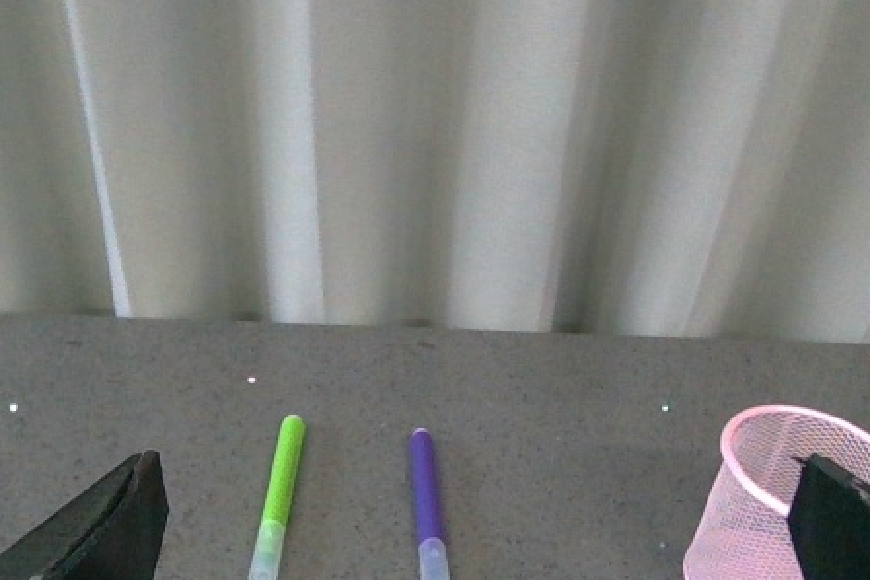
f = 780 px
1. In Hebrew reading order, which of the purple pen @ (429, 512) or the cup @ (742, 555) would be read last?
the purple pen
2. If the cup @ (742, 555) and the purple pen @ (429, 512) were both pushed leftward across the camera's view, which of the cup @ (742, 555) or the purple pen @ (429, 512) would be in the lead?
the purple pen
